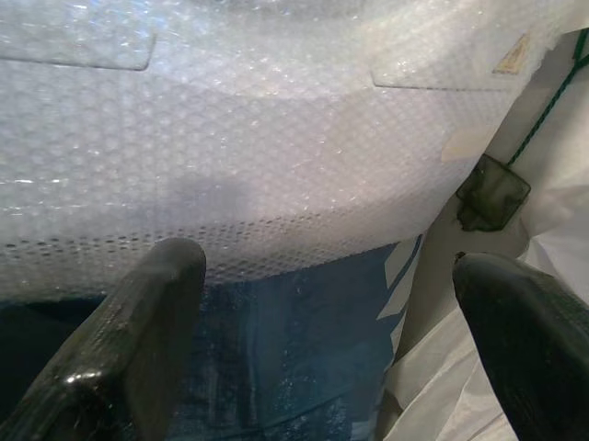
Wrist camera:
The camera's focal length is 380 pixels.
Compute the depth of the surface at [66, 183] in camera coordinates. about 19.9 cm
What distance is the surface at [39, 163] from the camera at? about 18.8 cm
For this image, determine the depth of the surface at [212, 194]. about 24.2 cm
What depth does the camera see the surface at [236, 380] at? about 38.2 cm
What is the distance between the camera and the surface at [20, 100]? about 16.8 cm
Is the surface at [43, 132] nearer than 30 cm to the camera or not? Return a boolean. true
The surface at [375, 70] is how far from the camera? about 24.6 cm
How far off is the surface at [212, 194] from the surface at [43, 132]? about 9.6 cm
